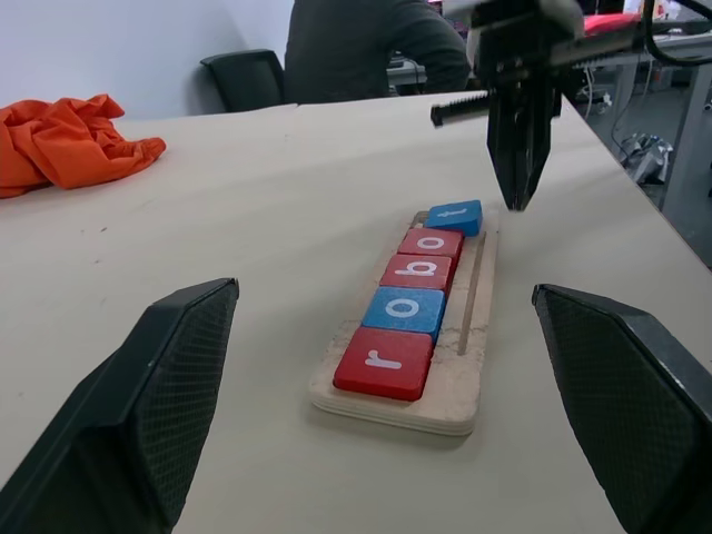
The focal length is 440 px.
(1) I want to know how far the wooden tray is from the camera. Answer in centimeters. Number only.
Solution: 15.3
